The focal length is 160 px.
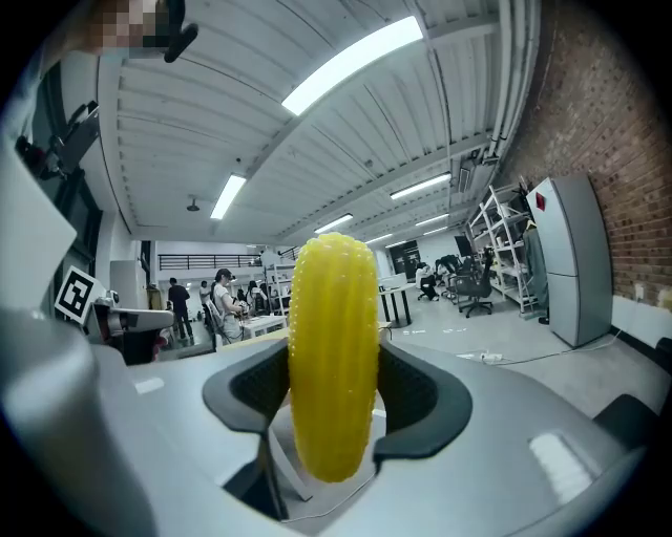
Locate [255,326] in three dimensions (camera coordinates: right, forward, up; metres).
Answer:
(-1.014, 1.759, -0.846)

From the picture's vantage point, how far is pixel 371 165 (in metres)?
2.385

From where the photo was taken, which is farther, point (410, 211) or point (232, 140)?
point (410, 211)

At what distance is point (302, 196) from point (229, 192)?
1.465 m

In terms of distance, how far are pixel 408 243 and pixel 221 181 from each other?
5437 millimetres

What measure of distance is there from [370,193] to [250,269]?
536.3 centimetres

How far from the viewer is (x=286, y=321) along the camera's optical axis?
210.8cm

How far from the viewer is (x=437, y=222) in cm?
462.6

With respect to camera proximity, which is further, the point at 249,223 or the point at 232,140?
the point at 249,223

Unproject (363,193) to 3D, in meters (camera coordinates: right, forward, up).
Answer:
(0.527, 2.946, 1.289)

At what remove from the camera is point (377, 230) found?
202.70 inches

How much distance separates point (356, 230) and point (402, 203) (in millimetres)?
1638

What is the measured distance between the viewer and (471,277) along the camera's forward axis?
2466 mm

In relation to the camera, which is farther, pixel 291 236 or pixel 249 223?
pixel 291 236

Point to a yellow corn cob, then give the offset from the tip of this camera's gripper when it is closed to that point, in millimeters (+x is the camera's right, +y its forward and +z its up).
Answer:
(332,355), offset (5, -36, 6)

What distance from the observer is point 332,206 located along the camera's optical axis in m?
3.410

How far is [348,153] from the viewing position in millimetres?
2043

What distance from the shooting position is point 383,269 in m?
5.317
